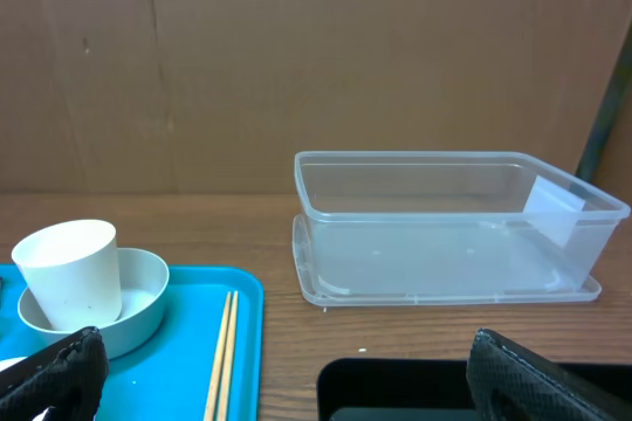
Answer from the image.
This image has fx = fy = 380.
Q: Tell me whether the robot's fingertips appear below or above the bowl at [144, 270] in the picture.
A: Below
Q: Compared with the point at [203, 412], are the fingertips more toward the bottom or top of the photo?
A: Top
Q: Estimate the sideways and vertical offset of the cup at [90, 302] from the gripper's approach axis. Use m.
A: Left: 0.160 metres / down: 0.126 metres
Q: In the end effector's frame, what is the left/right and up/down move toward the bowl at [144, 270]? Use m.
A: Left: 0.143 metres / down: 0.143 metres
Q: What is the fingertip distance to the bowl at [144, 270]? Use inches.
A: 12.5 inches
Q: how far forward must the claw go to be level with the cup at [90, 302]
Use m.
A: 0.175 metres
